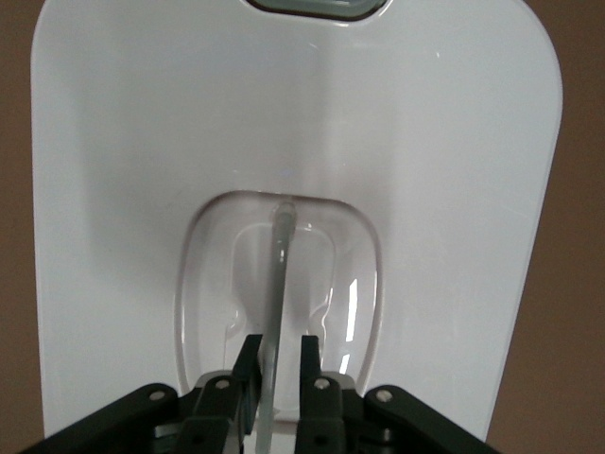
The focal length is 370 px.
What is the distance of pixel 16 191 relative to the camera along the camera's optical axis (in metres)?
0.16

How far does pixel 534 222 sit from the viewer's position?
16.8 cm

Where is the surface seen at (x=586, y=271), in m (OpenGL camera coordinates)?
(0.141, -0.020, -0.182)

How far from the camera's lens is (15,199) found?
0.16 metres

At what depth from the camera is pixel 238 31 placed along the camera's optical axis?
0.15m

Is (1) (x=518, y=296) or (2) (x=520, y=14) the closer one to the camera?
(2) (x=520, y=14)

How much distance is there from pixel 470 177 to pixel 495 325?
0.07 metres

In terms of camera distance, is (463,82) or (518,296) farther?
(518,296)

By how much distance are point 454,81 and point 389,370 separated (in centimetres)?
13.8

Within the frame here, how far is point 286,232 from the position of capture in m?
0.16

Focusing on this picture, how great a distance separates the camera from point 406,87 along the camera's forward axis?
15.3cm

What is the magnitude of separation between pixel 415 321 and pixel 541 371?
8.0cm

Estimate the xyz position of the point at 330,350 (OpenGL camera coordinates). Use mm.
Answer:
(12, -57, -174)

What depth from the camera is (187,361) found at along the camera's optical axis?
0.18 meters

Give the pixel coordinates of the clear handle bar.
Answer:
(281,266)

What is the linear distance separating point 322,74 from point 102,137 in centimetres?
9.8

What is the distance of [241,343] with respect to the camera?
6.83 inches

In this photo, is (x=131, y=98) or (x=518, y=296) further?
(x=518, y=296)
